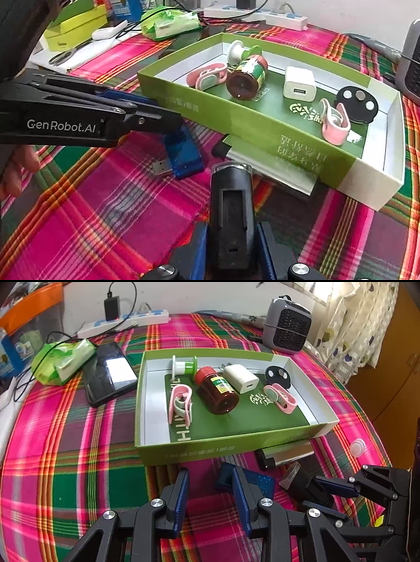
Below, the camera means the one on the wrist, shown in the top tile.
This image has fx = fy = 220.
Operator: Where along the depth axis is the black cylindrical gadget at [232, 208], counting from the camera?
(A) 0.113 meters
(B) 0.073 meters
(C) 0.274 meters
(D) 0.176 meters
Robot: A
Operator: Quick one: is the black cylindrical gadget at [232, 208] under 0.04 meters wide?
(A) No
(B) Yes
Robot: B
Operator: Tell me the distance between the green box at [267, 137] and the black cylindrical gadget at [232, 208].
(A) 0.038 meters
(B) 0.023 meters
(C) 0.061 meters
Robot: C
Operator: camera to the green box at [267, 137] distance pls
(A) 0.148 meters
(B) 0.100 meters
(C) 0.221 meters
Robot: A
